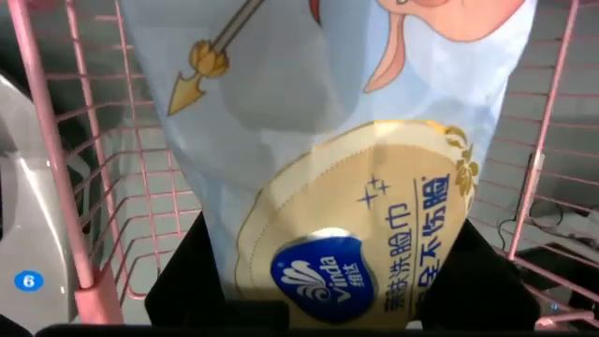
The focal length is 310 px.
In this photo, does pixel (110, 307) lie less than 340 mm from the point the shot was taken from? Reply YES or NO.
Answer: YES
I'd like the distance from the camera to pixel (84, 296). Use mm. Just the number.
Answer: 178
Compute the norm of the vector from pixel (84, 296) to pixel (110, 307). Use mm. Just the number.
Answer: 20
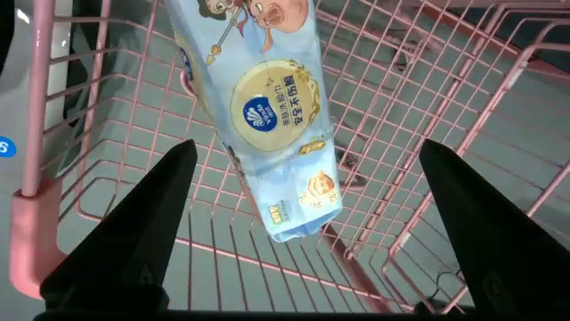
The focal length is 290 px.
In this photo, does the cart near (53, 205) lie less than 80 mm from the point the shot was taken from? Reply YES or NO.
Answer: NO
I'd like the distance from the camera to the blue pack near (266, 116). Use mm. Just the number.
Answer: 179
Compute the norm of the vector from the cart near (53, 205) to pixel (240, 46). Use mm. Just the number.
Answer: 160
